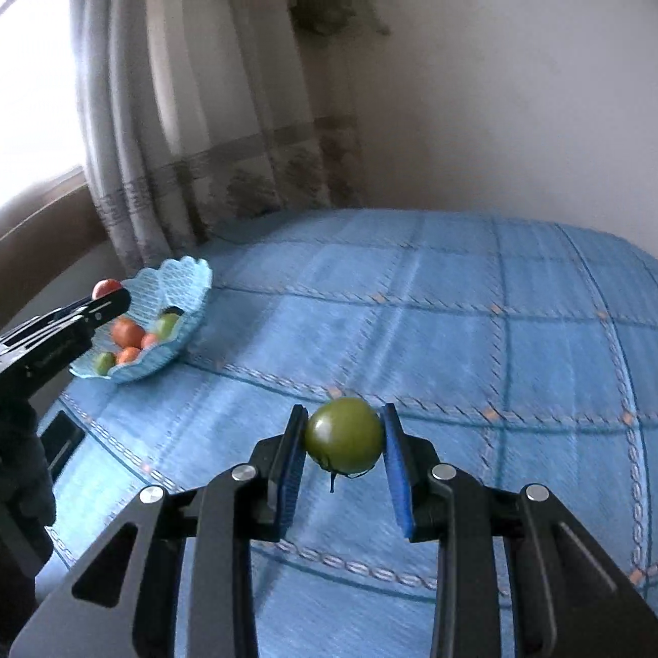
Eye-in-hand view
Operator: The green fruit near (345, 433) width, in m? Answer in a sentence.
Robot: The true width of the green fruit near (345, 433) is 0.027 metres.
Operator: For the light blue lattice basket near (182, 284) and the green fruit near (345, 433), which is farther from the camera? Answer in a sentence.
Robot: As for the light blue lattice basket near (182, 284) and the green fruit near (345, 433), the farther away is the light blue lattice basket.
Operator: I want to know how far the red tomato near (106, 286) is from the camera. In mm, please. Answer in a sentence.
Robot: Along the camera's viewing axis, the red tomato near (106, 286) is 183 millimetres out.
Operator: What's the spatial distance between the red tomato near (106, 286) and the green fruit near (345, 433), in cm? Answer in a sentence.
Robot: From the red tomato near (106, 286) to the green fruit near (345, 433) it is 20.9 centimetres.
